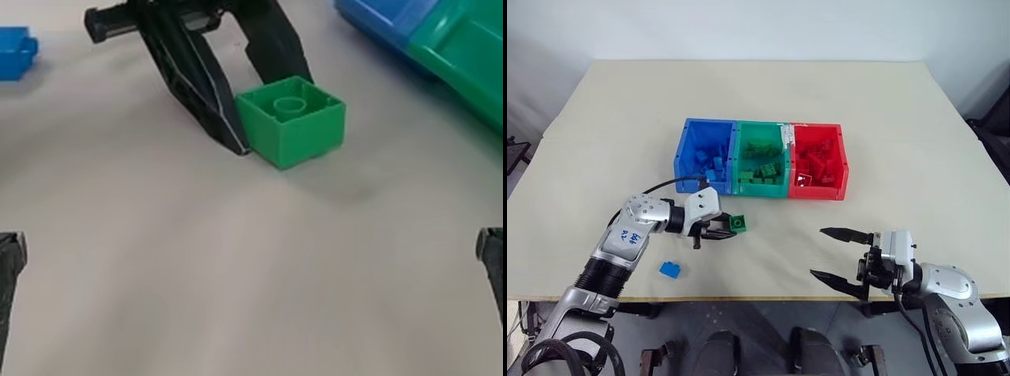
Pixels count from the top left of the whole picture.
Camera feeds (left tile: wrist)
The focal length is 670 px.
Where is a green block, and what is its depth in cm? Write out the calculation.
Position in the image: (291, 122)
Edges: (247, 136), (343, 104)
Size in the image = √((343 - 247)² + (136 - 104)²) = 101 px
Actual size ≈ 4.0 cm
Depth = focal length · actual size / size in the image = 670 · 4.0 / 101 = 26.5 cm
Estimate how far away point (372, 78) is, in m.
0.322
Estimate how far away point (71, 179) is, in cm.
26.4
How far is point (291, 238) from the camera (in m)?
0.232
